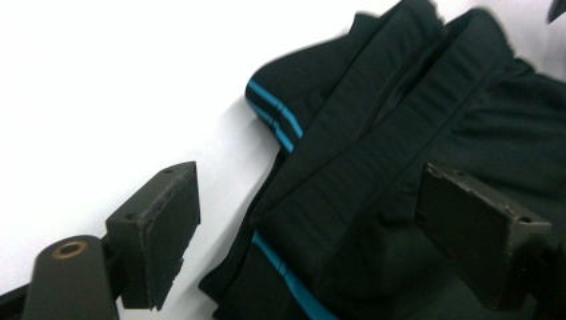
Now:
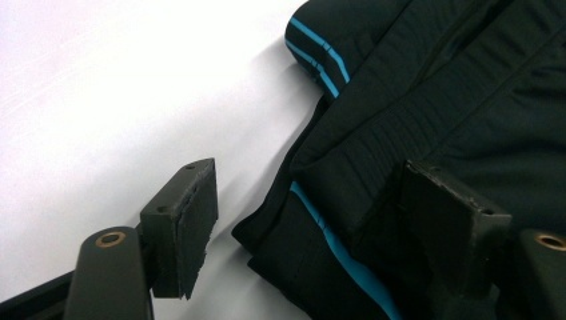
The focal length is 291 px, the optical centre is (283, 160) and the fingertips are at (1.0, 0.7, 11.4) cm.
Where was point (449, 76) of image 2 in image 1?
[394, 123]
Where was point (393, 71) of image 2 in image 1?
[342, 122]
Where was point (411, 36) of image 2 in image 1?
[358, 90]
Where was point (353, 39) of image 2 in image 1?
[303, 98]
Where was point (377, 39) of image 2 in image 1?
[326, 95]
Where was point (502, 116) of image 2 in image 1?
[444, 155]
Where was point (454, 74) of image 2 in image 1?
[398, 120]
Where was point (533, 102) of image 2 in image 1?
[468, 141]
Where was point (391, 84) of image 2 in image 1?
[342, 134]
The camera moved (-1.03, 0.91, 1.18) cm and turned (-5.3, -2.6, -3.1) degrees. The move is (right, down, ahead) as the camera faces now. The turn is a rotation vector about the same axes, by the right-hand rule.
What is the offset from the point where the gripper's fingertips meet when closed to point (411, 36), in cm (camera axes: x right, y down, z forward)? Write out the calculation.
In image 1: (358, 90)
Lens distortion: small
Corrected for the turn = (358, 90) rotated by (5.3, 2.6, 3.1) degrees = (379, 64)
Shift in x = 379 − 411 = -32 px
Pixels from centre = 379 − 283 = 96 px
Depth = (focal length × move right − pixels from centre × move ahead) ÷ shift = (291 × (-1.03) − 96 × 1.18) ÷ (-32) = (-299.73 − 113.28) ÷ (-32) = -413.01 ÷ (-32) = 12.9 cm
Right of the camera = (x − centre x) × depth ÷ focal length = (411 − 283) × 12.9 ÷ 291 = 5.7 cm
Down from the camera = (y − centre y) × depth ÷ focal length = (36 − 160) × 12.9 ÷ 291 = -5.5 cm
From the fingertips = (right, down, depth) − fingertips = (5.7, -5.5, 12.9) − (1.0, 0.7, 11.4) = (4.7, -6.2, 1.5) cm
Between the fingers? no
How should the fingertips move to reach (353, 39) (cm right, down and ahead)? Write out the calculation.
In image 1: (303, 98)
Lens distortion: small
Corrected for the turn = (303, 98) rotated by (5.3, 2.6, 3.1) degrees = (321, 70)
Shift in x = 321 − 353 = -32 px
Pixels from centre = 321 − 283 = 38 px
Depth = (focal length × move right − pixels from centre × move ahead) ÷ shift = (291 × (-1.03) − 38 × 1.18) ÷ (-32) = (-299.73 − 44.84) ÷ (-32) = -344.57 ÷ (-32) = 10.8 cm
Right of the camera = (x − centre x) × depth ÷ focal length = (353 − 283) × 10.8 ÷ 291 = 2.6 cm
Down from the camera = (y − centre y) × depth ÷ focal length = (39 − 160) × 10.8 ÷ 291 = -4.5 cm
From the fingertips = (right, down, depth) − fingertips = (2.6, -4.5, 10.8) − (1.0, 0.7, 11.4) = (1.6, -5.2, -0.6) cm
Between the fingers? no
